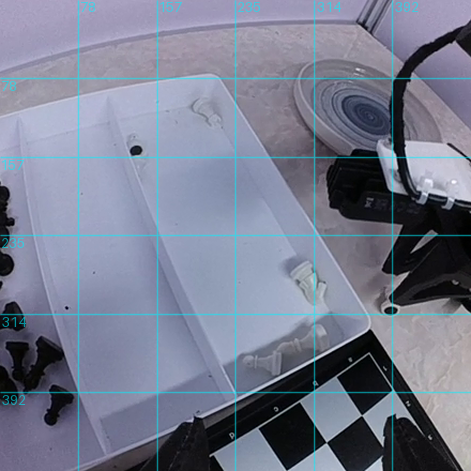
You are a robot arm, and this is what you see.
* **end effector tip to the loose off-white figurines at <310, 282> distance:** 18.4 cm.
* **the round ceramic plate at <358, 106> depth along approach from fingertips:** 38.7 cm.
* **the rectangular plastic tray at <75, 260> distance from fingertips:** 21.1 cm.
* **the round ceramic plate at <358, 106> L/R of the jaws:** Right.
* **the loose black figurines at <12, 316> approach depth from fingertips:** 9.1 cm.
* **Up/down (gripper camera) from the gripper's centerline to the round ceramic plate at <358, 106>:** Up.
